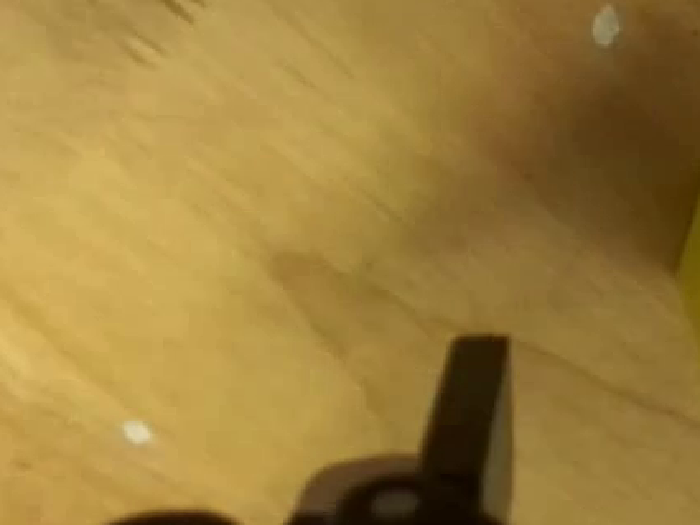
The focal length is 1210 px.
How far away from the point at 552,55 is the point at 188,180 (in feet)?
0.202

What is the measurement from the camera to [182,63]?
0.196m

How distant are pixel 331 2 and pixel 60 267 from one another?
63mm

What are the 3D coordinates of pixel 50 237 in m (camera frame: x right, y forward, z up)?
(-0.046, 0.210, 0.004)

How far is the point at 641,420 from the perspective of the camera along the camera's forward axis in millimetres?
218

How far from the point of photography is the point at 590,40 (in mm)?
189

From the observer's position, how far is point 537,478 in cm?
22.5

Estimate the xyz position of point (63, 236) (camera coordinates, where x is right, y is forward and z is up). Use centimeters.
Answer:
(-4.4, 21.0, 0.4)

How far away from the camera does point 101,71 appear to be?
198mm

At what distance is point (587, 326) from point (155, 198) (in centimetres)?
7.5

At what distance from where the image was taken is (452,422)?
132mm

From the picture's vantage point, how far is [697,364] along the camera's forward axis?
21.3 centimetres

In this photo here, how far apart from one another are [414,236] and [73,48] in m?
0.059

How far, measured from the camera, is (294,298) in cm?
21.2

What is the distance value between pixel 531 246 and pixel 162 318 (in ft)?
0.206

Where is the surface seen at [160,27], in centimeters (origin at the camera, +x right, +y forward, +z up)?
(-2.7, 19.4, 3.5)

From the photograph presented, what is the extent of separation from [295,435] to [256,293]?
0.029m

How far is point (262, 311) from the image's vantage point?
0.213 m
